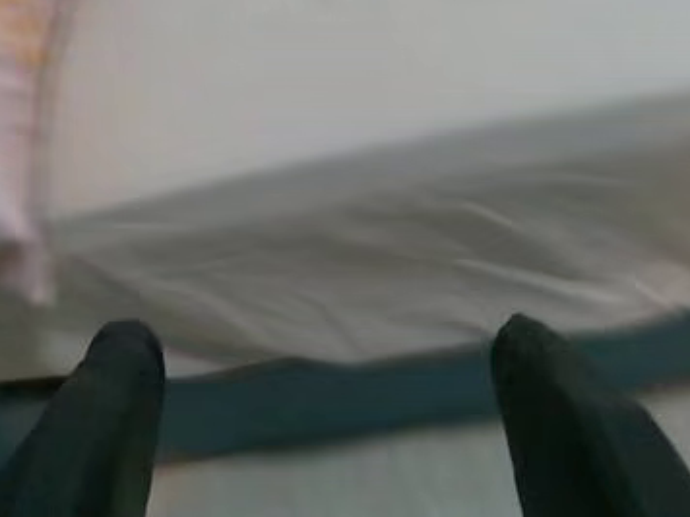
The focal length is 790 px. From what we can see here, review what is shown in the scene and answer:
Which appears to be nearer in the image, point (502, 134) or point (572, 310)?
point (502, 134)

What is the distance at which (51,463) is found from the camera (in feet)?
0.233

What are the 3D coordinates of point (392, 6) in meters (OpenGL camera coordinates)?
(0.034, 0.186, -0.582)

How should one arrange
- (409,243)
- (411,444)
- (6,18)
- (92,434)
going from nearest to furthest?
1. (92,434)
2. (6,18)
3. (409,243)
4. (411,444)

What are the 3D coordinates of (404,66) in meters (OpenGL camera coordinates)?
(0.040, 0.132, -0.544)

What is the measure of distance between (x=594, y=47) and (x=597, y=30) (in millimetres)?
18

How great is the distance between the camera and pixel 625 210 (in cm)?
55.9

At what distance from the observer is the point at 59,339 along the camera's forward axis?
57.9cm

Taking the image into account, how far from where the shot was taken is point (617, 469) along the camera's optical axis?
76 millimetres

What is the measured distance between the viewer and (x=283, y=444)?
0.824 meters

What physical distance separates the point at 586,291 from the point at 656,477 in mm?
566

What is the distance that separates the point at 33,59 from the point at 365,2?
24.5cm

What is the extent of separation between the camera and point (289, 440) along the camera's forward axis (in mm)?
821

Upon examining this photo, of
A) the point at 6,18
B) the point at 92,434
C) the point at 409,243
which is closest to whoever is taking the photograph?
the point at 92,434

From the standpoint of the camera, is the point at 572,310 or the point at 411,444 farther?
the point at 411,444

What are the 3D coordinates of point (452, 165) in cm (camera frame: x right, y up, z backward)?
(6.8, 6.0, -51.7)

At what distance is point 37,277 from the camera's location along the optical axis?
1.425 feet

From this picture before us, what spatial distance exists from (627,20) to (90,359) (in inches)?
20.99

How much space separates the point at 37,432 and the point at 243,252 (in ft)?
1.523

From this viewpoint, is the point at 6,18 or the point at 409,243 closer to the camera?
the point at 6,18

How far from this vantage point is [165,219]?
512mm

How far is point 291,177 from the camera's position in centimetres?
50.9

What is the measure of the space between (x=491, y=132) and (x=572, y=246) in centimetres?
12.1
